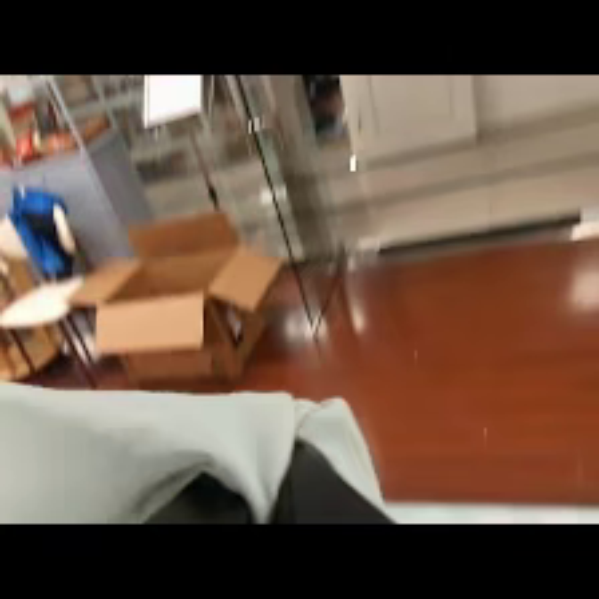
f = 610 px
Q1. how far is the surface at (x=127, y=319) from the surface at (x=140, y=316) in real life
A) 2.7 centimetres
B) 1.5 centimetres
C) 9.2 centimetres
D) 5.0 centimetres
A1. D) 5.0 centimetres

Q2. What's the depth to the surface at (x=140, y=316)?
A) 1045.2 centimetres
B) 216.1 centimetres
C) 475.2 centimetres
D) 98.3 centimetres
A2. B) 216.1 centimetres

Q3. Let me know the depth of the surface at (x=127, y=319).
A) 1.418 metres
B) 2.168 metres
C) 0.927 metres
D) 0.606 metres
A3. B) 2.168 metres

